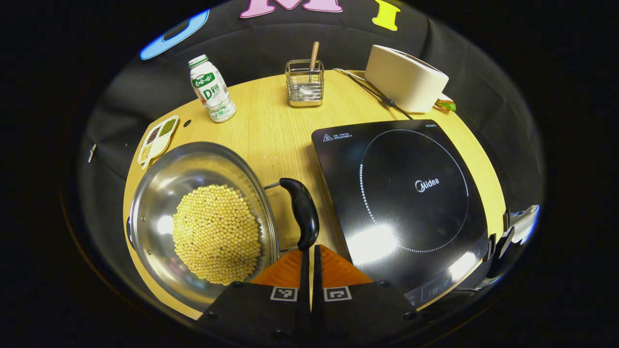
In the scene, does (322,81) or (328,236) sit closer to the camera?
(328,236)

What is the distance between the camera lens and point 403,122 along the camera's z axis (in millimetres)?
207

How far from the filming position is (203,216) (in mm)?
203

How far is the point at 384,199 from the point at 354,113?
223 millimetres

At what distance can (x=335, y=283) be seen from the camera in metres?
0.07

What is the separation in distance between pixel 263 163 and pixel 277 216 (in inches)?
4.09

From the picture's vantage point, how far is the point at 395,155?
180 mm

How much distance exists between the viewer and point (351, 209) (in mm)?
154

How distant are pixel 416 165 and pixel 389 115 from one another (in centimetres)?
18.0

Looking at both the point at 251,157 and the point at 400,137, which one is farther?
the point at 251,157

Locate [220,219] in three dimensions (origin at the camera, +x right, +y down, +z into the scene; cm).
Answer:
(-13.7, 7.3, 20.2)

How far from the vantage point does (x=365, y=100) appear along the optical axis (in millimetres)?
312

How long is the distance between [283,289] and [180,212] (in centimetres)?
25.9

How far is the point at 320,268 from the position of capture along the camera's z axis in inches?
3.71

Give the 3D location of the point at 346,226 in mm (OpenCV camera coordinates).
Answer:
(38, 57, 146)

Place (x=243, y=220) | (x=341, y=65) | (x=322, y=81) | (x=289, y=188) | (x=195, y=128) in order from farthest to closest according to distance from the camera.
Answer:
(x=341, y=65) > (x=195, y=128) > (x=322, y=81) > (x=243, y=220) > (x=289, y=188)

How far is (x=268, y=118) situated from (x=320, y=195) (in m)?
0.22

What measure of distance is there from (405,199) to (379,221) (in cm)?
4.5

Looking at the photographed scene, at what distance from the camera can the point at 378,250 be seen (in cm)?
13.2

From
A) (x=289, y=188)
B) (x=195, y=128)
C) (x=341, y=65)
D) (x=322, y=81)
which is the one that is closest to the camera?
(x=289, y=188)

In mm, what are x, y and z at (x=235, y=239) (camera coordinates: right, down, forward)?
(-107, 102, 190)

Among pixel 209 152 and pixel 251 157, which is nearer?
pixel 209 152

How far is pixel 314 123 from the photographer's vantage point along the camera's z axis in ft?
0.93
